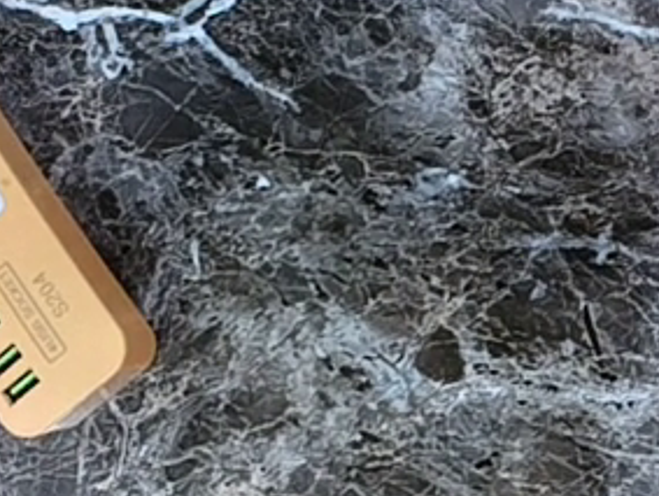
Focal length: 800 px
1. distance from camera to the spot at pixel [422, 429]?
24.6 cm
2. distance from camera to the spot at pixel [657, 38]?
25.0 cm
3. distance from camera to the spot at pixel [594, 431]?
24.2 cm
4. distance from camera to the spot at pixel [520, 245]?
24.8 cm
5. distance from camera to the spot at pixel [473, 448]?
24.4 cm
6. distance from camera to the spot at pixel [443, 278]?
24.9 cm
